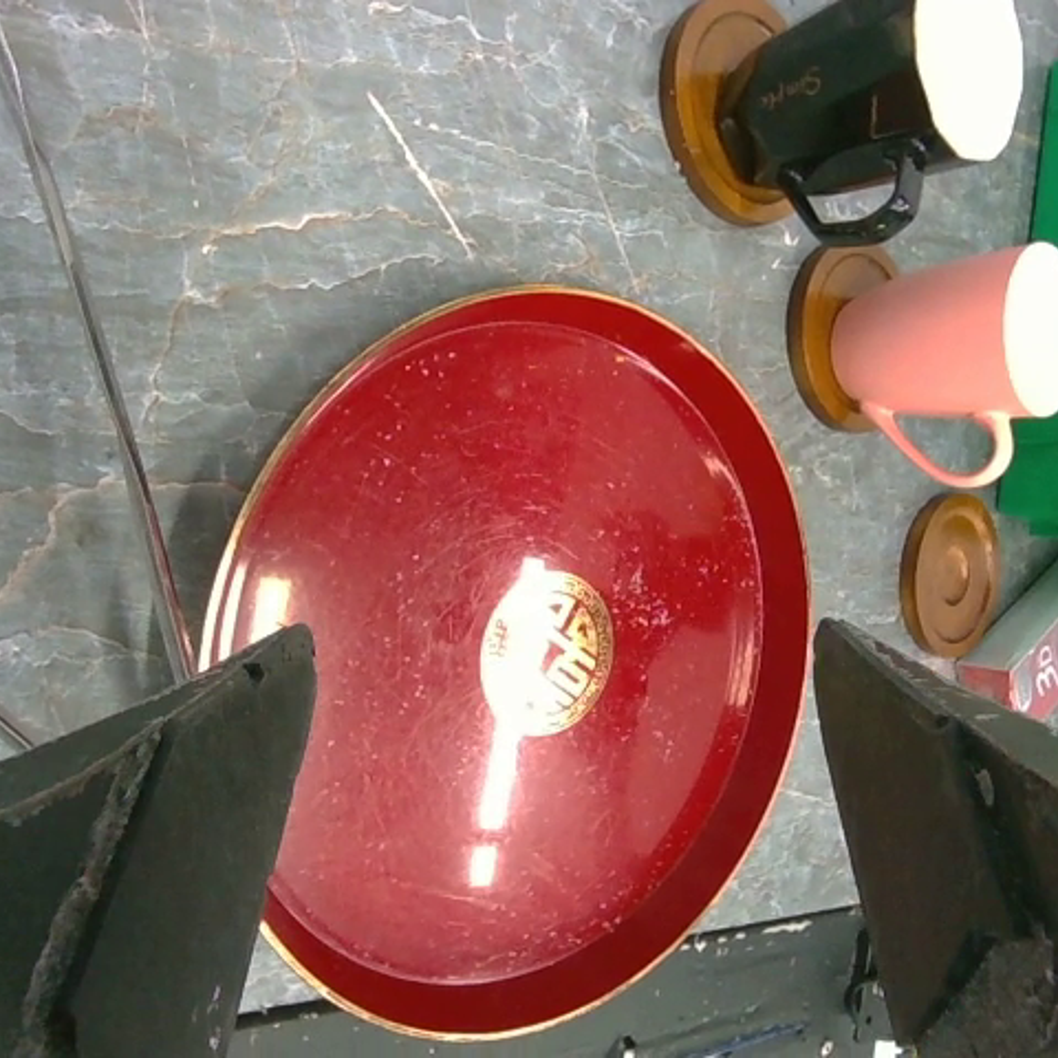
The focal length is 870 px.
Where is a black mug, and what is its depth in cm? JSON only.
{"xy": [871, 93], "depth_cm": 33.8}
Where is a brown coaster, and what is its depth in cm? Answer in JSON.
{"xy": [715, 38], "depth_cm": 40.7}
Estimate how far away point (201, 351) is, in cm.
28.2
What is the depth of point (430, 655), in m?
0.337
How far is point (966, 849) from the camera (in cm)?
9.2
